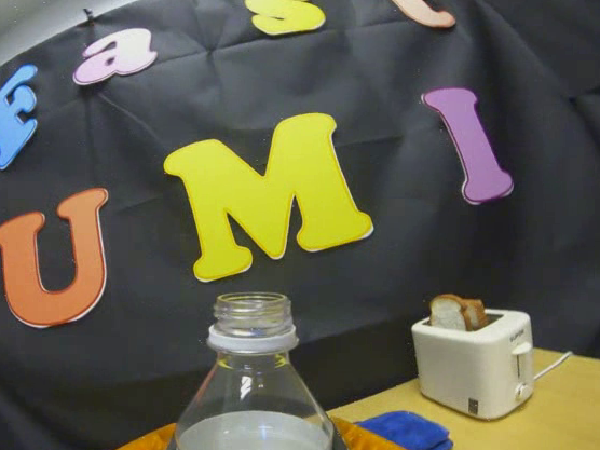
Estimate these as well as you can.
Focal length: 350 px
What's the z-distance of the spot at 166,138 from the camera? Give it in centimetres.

60.3 cm

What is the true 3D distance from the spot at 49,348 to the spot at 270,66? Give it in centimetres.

79.4 cm

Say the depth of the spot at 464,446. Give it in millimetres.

317 mm

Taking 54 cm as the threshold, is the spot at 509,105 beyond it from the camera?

yes

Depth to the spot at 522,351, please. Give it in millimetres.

351 mm

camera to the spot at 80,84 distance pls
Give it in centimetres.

64.5 cm

